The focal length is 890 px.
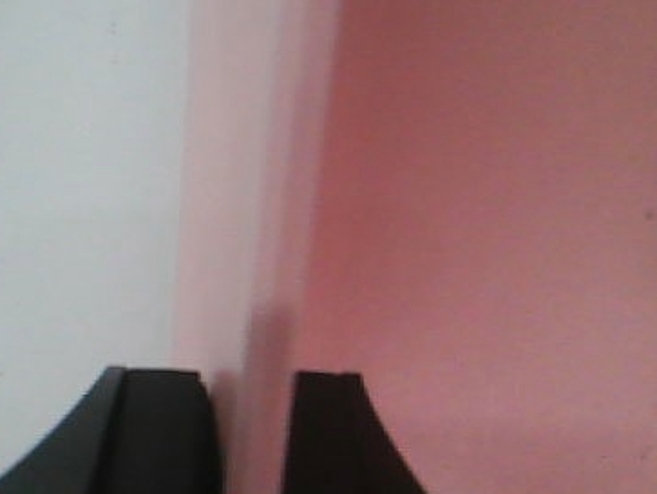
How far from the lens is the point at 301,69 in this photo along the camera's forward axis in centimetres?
15.8

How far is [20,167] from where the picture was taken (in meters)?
0.17

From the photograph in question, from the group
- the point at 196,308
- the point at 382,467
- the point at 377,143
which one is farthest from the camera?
the point at 196,308

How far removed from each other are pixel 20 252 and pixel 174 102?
0.05 meters

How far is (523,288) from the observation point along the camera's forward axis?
0.17 meters

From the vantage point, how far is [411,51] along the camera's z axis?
14.8 cm

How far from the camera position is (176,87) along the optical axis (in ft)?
0.62

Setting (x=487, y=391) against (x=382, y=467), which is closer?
(x=382, y=467)

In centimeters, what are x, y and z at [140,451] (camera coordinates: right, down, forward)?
(-2.0, 2.2, 9.5)

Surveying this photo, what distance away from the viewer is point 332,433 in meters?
0.10

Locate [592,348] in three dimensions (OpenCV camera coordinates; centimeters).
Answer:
(4.8, 1.9, 17.4)

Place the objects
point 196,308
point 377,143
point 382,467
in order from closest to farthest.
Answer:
point 382,467
point 377,143
point 196,308

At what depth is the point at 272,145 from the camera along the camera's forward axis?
164 mm

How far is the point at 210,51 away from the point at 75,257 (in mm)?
51

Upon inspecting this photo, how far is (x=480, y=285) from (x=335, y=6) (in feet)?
0.18

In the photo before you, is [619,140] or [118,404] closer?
[118,404]

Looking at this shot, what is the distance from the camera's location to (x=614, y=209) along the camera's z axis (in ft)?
0.55

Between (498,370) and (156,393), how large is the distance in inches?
3.18

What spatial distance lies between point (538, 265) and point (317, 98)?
0.05 m

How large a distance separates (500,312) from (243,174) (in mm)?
52

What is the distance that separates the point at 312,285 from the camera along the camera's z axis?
16.0 cm

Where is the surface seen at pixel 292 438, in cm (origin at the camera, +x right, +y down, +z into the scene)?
(-0.4, 2.1, 9.9)

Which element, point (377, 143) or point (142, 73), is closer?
point (377, 143)
